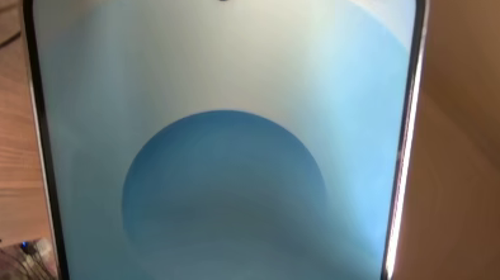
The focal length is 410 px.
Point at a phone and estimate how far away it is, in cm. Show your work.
Pixel: (225, 66)
Edges: (46, 178), (404, 178)
Size in the image = 404 - 46 = 358 px
True size ≈ 6.9 cm
Depth = focal length · true size / size in the image = 410 · 6.9 / 358 = 7.9 cm
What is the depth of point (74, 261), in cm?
8.3
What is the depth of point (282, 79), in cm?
7.3
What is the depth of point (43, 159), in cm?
7.8
